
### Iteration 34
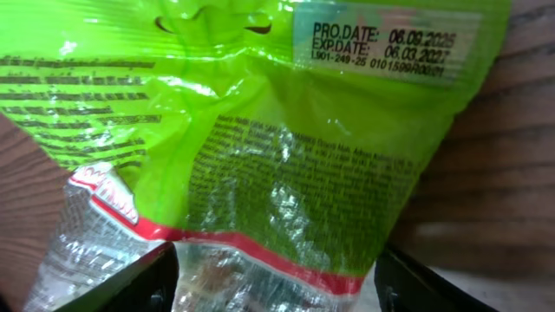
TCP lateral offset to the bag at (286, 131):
right: 0.3 centimeters

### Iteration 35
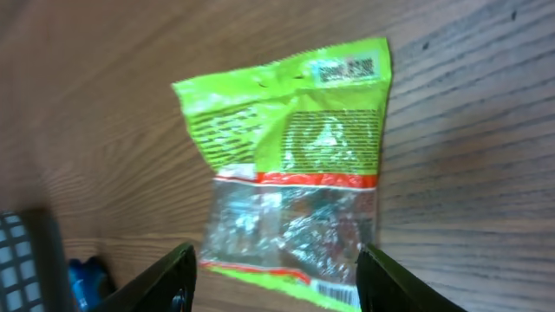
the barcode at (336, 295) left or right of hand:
right
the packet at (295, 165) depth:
18.2 centimeters
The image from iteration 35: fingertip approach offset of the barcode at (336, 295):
6.1 centimeters
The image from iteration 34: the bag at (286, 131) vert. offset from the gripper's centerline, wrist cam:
up: 4.5 centimeters
